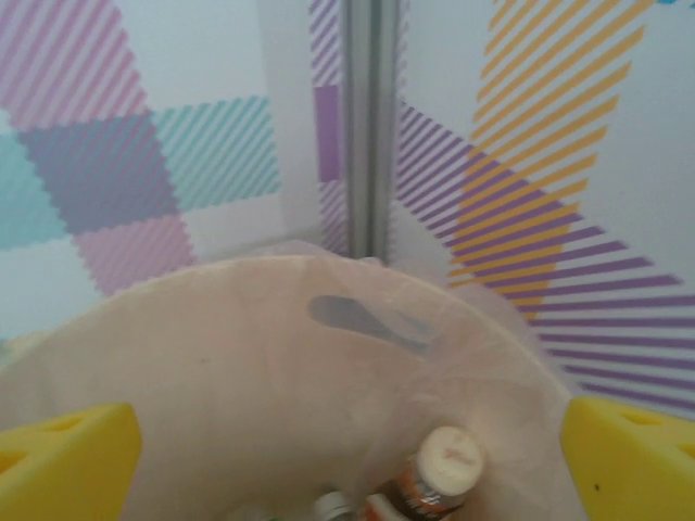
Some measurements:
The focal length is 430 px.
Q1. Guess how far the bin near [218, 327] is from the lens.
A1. 0.249 m.

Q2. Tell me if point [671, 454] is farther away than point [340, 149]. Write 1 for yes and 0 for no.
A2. 0

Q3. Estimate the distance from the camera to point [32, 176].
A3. 0.307 m.

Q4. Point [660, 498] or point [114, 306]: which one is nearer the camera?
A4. Point [660, 498].

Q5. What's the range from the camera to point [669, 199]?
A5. 0.162 m.

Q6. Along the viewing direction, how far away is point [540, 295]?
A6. 0.242 m.

